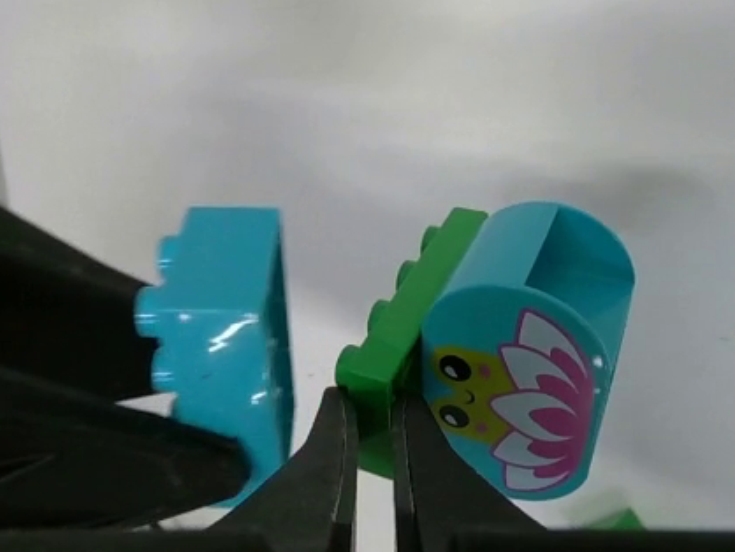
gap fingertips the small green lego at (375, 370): 1.9 cm.
